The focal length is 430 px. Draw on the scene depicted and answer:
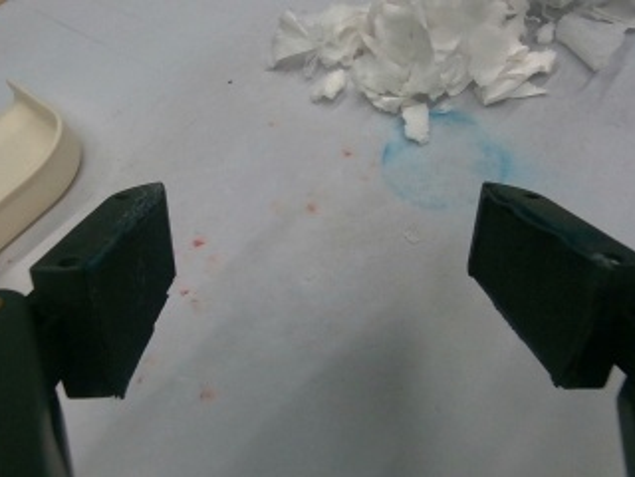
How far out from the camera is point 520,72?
178mm

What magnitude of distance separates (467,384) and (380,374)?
0.078 ft

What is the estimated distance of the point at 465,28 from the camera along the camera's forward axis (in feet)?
0.64

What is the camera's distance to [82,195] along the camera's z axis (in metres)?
0.19

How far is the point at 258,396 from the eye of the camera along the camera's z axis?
0.421ft

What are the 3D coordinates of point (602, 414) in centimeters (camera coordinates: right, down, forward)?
(7.2, 4.4, 11.1)

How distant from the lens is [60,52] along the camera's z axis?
276 millimetres

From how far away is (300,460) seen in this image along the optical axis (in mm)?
117

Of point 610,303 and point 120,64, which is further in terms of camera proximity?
point 120,64

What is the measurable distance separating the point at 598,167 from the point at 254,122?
0.448 feet

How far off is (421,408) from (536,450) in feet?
0.09

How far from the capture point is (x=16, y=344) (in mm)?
60

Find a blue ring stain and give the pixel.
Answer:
[445,169]

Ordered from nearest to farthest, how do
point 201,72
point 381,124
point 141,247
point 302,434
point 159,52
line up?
point 141,247 < point 302,434 < point 381,124 < point 201,72 < point 159,52

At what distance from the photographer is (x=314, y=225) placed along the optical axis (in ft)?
0.52

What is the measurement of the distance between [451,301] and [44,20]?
350 millimetres

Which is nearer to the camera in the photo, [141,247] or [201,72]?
[141,247]

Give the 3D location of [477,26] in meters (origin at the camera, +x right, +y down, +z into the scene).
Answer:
(0.072, -0.096, 0.198)

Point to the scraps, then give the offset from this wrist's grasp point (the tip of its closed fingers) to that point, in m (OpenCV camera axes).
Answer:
(435, 50), offset (0.051, -0.077, 0.081)
